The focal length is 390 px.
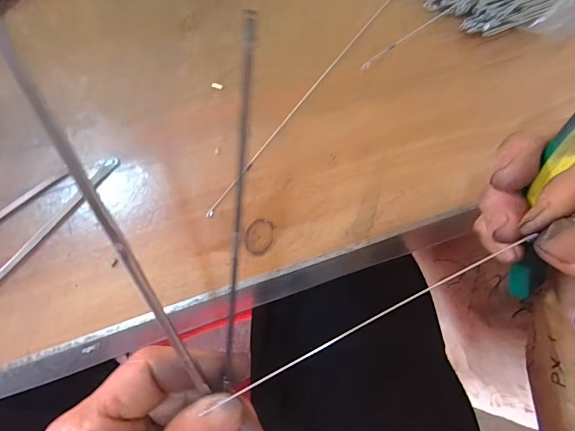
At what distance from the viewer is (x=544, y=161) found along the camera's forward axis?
167 mm

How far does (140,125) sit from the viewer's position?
0.216m

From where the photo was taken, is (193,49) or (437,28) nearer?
(193,49)

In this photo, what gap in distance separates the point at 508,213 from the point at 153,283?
17.7 cm

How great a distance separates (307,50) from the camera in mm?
233

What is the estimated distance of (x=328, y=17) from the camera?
0.235 metres

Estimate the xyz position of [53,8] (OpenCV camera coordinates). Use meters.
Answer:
(-0.130, -0.115, 0.208)

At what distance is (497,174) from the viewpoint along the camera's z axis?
0.548ft

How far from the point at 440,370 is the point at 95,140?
1.055 ft

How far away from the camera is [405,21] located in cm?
24.3

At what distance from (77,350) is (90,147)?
0.368 ft

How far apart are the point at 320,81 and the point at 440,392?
0.269 metres

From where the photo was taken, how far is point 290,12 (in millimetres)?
232

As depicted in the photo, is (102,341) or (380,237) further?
(380,237)

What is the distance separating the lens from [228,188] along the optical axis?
22.2 centimetres

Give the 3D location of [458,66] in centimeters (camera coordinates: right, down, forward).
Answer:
(10.3, -9.0, 25.0)

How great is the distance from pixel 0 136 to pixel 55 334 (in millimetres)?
113

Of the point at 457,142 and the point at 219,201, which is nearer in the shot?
the point at 219,201

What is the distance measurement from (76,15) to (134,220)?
0.391 feet

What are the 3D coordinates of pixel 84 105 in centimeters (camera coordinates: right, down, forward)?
(-11.4, -6.1, 20.9)

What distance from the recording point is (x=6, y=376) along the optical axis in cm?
19.7
